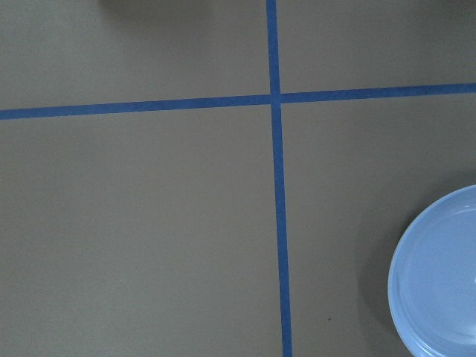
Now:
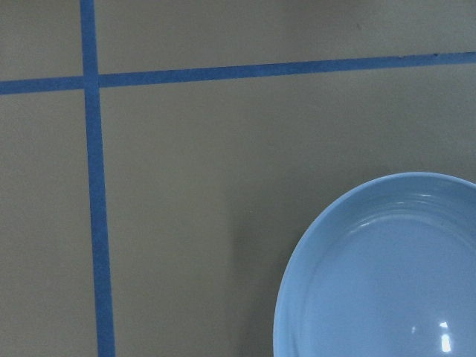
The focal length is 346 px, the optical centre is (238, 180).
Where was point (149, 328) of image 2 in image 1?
[308, 261]
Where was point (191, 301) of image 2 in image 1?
[334, 248]
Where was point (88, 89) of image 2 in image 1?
[274, 104]
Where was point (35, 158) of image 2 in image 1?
[240, 152]
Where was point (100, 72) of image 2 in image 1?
[281, 92]
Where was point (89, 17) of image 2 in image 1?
[274, 48]
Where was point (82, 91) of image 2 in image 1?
[269, 105]
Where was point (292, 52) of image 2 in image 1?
[422, 77]
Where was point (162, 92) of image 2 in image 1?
[323, 108]
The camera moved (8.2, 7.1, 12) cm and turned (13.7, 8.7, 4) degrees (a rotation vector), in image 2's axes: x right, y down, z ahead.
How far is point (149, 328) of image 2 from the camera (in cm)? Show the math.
In image 1: (308, 261)
Lens distortion: small
With the camera's turn undone = (308, 261) rotated by (-13.7, -8.7, -4) degrees = (267, 349)
Parallax in x = 267 − 149 = 118 px
Pixels from centre = 267 − 238 = 29 px
Depth = (focal length × move right − pixels from centre × move ahead) ÷ parallax = (346 × 8.2 − 29 × 12) ÷ 118 = (2837.2 − 348) ÷ 118 = 2489.2 ÷ 118 = 21.1 cm
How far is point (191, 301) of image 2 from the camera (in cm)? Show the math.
In image 1: (334, 248)
Lens distortion: small
With the camera's turn undone = (334, 248) rotated by (-13.7, -8.7, -4) degrees = (292, 331)
Parallax in x = 292 − 191 = 101 px
Pixels from centre = 292 − 238 = 54 px
Depth = (focal length × move right − pixels from centre × move ahead) ÷ parallax = (346 × 8.2 − 54 × 12) ÷ 101 = (2837.2 − 648) ÷ 101 = 2189.2 ÷ 101 = 21.7 cm
